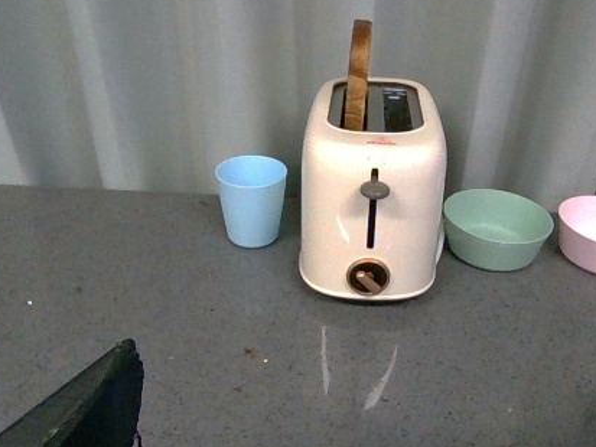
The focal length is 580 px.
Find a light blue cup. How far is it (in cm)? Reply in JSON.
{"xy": [250, 196], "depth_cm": 60.2}
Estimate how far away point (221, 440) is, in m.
0.42
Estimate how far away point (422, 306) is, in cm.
56.5
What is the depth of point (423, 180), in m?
0.48
